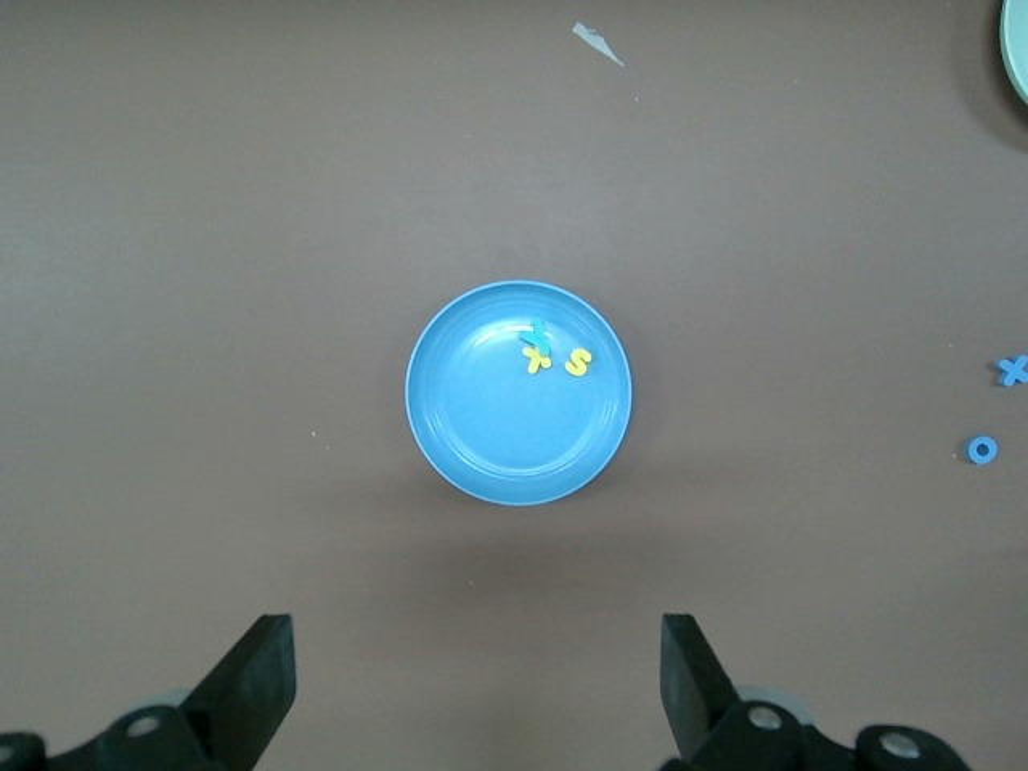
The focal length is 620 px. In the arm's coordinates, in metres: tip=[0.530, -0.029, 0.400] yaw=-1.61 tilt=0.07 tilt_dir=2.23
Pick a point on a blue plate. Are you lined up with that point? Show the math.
Blue plate: pixel (516, 437)
Going straight down, the gripper lands at: (530, 403)
Error right in the image ≈ -0.014 m
Error up in the image ≈ -0.031 m
Image right, in the arm's axes = (cos(yaw), sin(yaw)) = (cos(-1.61), sin(-1.61)) = (-0.039, -0.999)
Image up, in the arm's axes = (-sin(yaw), cos(yaw)) = (0.999, -0.039)
Move = error right × image right + error up × image up = -0.014 × (-0.039, -0.999) + (-0.031) × (0.999, -0.039) = (-0.030, 0.015) m
New position = tip + move = (0.530, -0.029) + (-0.030, 0.015) = (0.500, -0.014) m
Length of the move = √((-0.030)² + 0.015²) = 0.034 m
Lined up (within 0.02 m)? 0.034 ≥ 0.02, so no
